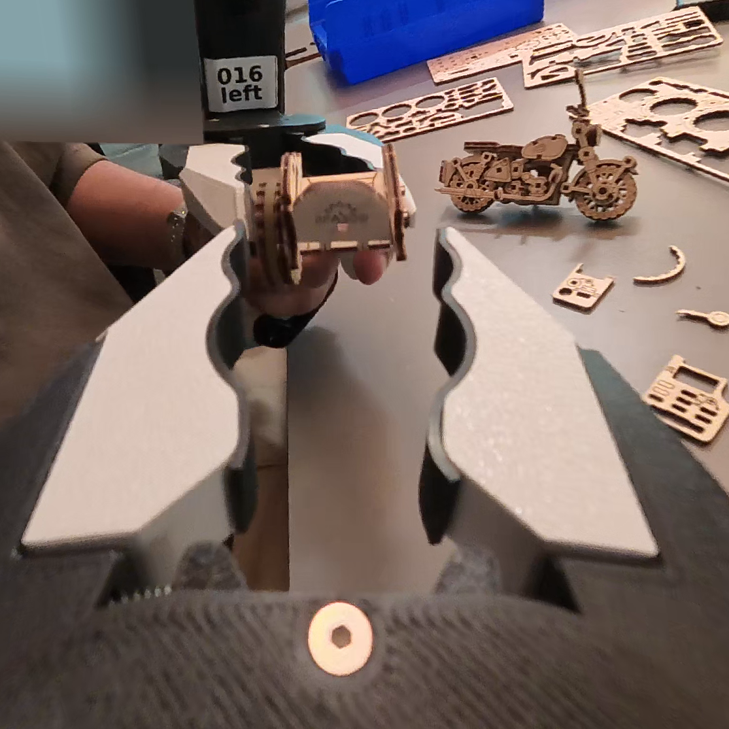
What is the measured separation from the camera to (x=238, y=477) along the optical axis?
0.243ft

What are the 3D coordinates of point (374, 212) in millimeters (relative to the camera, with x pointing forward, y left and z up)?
(145, -3, 45)

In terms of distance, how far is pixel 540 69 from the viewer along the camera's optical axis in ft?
1.647

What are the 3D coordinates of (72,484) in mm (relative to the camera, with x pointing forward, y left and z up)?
(70, 38, -14)

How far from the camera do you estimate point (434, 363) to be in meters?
0.285

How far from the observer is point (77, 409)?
79 millimetres

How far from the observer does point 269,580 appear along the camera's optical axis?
9.22 inches

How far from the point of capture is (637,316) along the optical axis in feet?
0.890

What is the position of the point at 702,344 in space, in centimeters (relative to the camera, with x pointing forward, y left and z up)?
(25.2, -15.5, 1.3)

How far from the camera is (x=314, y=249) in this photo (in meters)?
0.153

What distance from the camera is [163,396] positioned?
8.1 centimetres

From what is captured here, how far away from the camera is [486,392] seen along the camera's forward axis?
85 millimetres
